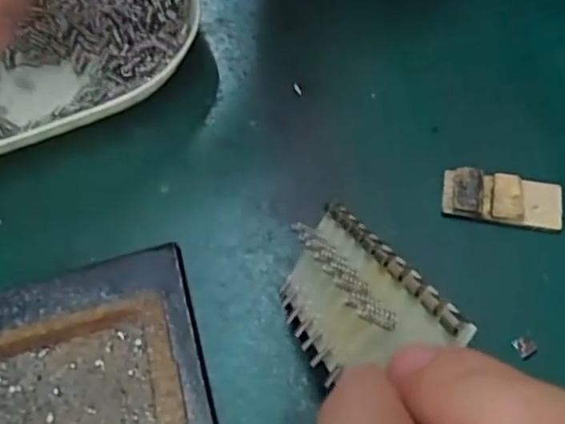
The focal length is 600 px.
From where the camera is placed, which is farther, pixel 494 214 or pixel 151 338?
pixel 494 214

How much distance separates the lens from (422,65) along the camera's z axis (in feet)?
0.80

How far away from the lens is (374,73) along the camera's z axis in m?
0.24

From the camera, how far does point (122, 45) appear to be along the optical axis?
0.25 m

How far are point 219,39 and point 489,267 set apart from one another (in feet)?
0.49

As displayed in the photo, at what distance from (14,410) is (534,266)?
17.4 centimetres

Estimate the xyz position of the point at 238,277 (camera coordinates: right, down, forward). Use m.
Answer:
(-0.015, 0.022, 0.207)

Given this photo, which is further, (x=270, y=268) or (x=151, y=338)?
(x=270, y=268)

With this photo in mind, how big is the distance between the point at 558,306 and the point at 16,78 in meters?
0.23

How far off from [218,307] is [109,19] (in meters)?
0.14

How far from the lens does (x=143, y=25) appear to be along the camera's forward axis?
9.97 inches

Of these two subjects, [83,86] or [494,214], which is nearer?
[494,214]

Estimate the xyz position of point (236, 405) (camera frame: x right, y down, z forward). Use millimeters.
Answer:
(-14, 59, 185)

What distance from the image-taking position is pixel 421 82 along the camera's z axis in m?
0.24

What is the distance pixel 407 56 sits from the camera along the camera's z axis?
9.56 inches

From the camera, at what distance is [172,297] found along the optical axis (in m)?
0.19

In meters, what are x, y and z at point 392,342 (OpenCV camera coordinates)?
(0.024, 0.028, 0.129)

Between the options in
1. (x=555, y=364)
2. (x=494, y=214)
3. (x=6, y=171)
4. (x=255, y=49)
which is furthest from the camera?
(x=255, y=49)

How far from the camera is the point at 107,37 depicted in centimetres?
25.6

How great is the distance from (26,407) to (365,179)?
137 millimetres

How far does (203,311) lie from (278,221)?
0.137 ft

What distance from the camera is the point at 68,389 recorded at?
19.0cm

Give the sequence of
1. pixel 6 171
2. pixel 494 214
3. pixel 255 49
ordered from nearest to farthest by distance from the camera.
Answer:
1. pixel 494 214
2. pixel 6 171
3. pixel 255 49
